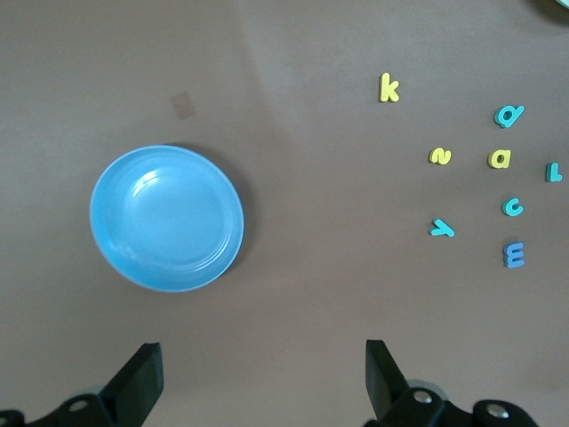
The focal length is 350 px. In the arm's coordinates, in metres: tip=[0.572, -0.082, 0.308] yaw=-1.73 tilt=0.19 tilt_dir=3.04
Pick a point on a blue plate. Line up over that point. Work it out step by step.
Blue plate: at (166, 211)
Where the gripper would land: (276, 200)
Error right in the picture ≈ -0.147 m
Error up in the picture ≈ -0.010 m
Picture right, in the arm's axes = (cos(yaw), sin(yaw)) = (cos(-1.73), sin(-1.73)) = (-0.159, -0.987)
Picture up, in the arm's axes = (-sin(yaw), cos(yaw)) = (0.987, -0.159)
Move = error right · picture right + error up · picture up = -0.147 · (-0.159, -0.987) + (-0.010) · (0.987, -0.159) = (0.014, 0.147) m
Target = tip + move = (0.572, -0.082) + (0.014, 0.147) = (0.586, 0.065) m
Length of the move = √(0.014² + 0.147²) = 0.148 m
Lined up to begin with (within 0.02 m)? 0.148 ≥ 0.02, so no
